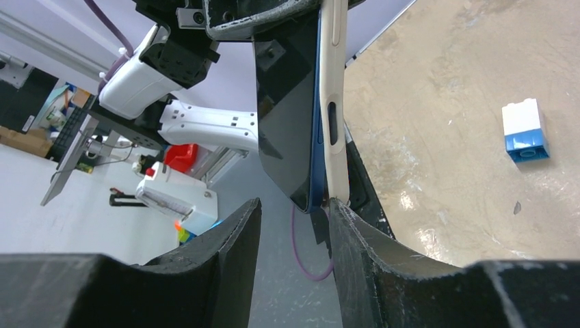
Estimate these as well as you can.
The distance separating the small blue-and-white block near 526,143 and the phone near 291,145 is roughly 11 in.
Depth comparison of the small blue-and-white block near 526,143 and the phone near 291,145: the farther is the small blue-and-white block.
